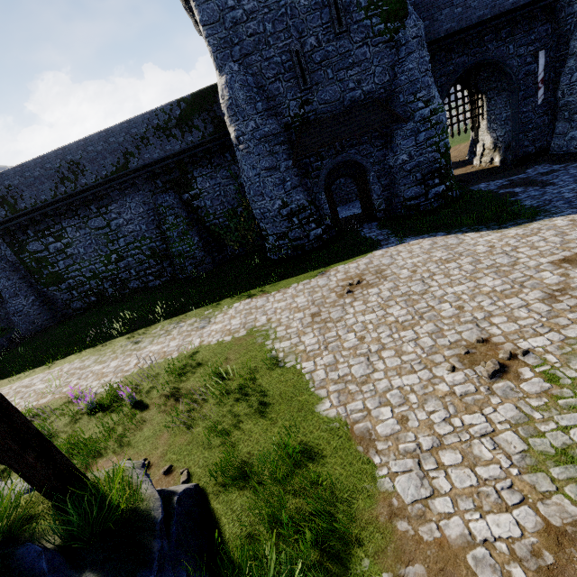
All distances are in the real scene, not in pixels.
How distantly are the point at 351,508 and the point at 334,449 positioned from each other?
1.03 m

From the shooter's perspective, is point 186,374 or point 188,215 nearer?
point 186,374

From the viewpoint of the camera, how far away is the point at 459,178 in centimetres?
2206

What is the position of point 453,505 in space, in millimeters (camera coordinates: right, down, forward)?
(2382, 3138, 4176)

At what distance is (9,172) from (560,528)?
27629 millimetres

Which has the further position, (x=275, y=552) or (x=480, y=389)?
(x=480, y=389)

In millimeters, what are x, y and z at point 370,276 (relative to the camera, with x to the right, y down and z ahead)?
(3199, -472, 11188)

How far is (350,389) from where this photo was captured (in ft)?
21.8

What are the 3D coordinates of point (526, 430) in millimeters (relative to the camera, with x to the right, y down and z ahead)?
(3876, 2317, 4707)

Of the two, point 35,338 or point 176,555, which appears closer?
point 176,555

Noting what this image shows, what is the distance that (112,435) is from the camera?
26.3ft

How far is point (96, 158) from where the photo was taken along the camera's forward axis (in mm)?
18172

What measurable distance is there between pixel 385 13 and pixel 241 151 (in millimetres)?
9520

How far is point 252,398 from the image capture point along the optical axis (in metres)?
7.48

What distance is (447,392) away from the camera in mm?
5766

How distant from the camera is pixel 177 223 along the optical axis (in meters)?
19.4

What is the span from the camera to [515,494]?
405cm

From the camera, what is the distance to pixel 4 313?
74.3 ft

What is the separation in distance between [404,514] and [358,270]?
8893 millimetres

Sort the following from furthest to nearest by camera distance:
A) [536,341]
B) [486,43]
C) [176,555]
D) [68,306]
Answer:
[68,306]
[486,43]
[536,341]
[176,555]

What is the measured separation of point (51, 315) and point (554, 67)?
3860 centimetres

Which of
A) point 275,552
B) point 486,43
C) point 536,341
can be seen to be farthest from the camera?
point 486,43

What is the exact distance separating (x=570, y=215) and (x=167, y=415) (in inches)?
588
